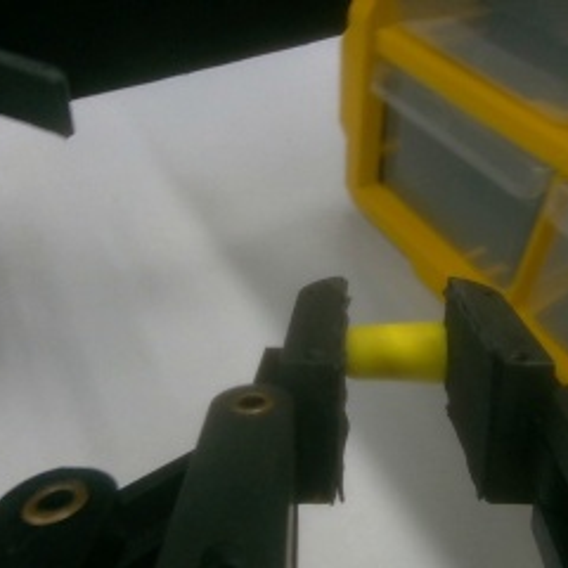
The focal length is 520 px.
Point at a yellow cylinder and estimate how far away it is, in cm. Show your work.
Pixel: (394, 351)
Edges: (396, 323), (396, 379)
Apparent size = 379 - 323 = 56 px
True size ~ 1.0 cm
Depth = focal length * true size / apparent size = 520 * 1.0 / 56 = 9.3 cm
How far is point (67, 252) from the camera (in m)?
0.31
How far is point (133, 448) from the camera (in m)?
0.23
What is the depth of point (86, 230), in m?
0.32
